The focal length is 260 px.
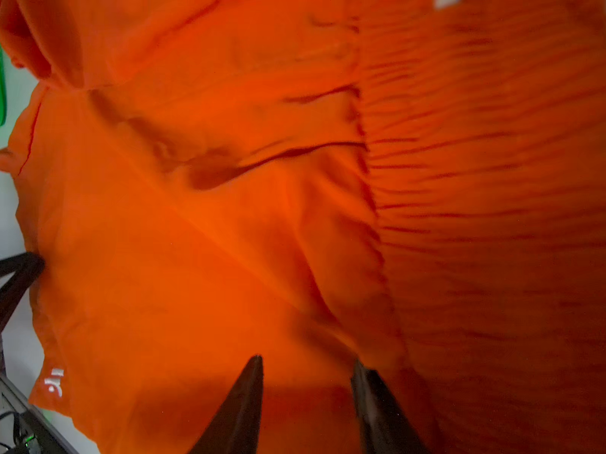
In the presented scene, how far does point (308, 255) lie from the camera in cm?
9.7

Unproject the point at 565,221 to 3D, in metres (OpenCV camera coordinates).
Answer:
(0.065, -0.001, 0.061)

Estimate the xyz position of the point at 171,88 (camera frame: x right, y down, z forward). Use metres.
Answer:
(-0.066, -0.065, 0.129)

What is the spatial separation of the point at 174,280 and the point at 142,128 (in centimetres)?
8.1

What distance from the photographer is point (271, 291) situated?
11.3 cm

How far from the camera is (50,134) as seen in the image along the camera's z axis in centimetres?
23.1

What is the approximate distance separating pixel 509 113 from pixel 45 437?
571mm

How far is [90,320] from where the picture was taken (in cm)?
21.0

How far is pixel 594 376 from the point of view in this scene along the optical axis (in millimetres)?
61

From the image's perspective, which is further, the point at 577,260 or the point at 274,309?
the point at 274,309

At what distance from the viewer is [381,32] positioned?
0.250 ft

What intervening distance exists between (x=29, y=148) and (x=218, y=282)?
0.295 metres

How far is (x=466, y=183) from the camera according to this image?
0.227ft

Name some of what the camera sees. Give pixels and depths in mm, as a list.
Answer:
- gathered waistband (498,197): 67 mm

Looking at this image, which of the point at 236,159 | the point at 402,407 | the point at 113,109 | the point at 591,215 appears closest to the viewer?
the point at 591,215

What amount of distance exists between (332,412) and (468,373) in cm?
5.5

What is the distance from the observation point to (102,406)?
0.211m

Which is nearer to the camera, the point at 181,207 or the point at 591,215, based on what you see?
the point at 591,215
